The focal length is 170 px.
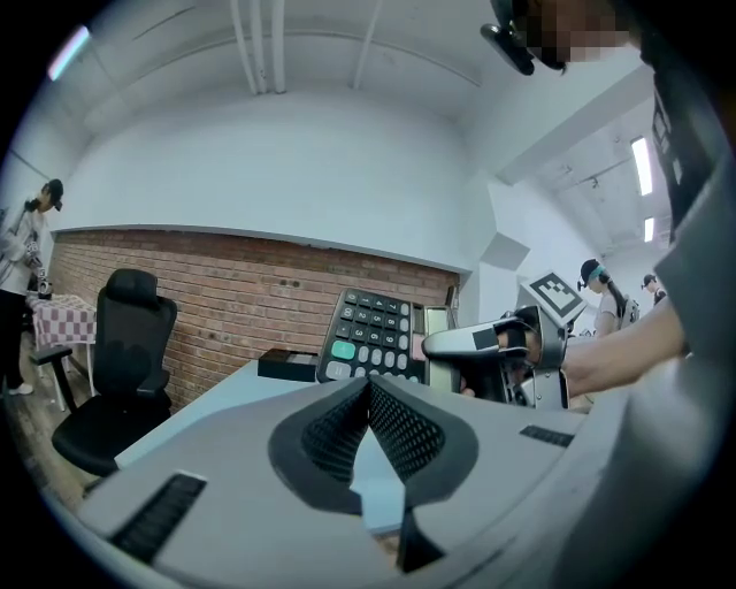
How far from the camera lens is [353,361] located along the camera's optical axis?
0.524 feet

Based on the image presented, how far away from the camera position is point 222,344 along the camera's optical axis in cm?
75.7

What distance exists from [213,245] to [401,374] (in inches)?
45.88

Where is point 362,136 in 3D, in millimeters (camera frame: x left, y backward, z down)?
(28, -926, -1038)

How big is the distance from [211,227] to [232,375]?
735 millimetres

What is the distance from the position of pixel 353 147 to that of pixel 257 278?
38.50 inches

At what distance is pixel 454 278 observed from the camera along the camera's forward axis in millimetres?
1128

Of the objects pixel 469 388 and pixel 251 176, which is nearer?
pixel 469 388

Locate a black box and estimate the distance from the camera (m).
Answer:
(288,364), 0.650 m

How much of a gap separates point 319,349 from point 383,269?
0.577 meters

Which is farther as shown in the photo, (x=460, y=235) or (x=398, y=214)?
(x=460, y=235)

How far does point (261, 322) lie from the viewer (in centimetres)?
82.6

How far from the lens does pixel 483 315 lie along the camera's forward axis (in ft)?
3.029

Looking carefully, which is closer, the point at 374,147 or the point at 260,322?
the point at 260,322

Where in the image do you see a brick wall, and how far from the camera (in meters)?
[229, 288], 0.799 meters

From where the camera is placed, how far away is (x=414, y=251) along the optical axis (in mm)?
921

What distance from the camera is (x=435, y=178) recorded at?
1.021 meters

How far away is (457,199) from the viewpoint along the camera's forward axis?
104.8 cm

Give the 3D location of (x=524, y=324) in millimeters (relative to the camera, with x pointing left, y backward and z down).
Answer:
(-165, -143, 35)
